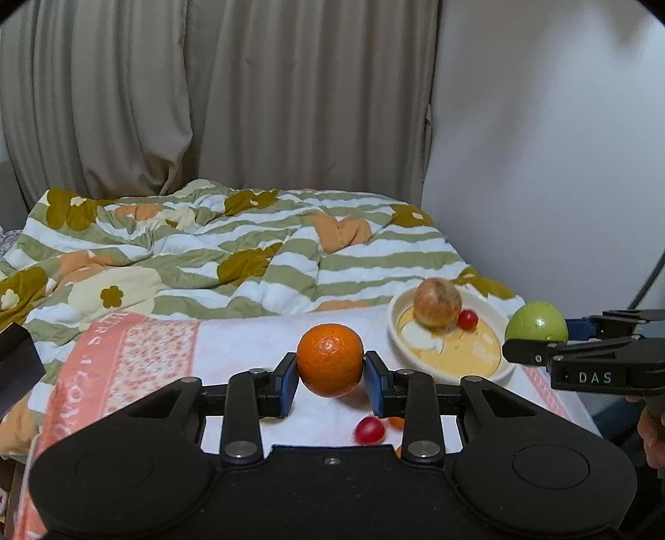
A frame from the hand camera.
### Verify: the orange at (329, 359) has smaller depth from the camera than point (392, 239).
yes

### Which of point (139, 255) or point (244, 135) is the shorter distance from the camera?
point (139, 255)

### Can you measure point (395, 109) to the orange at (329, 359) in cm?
~148.5 cm

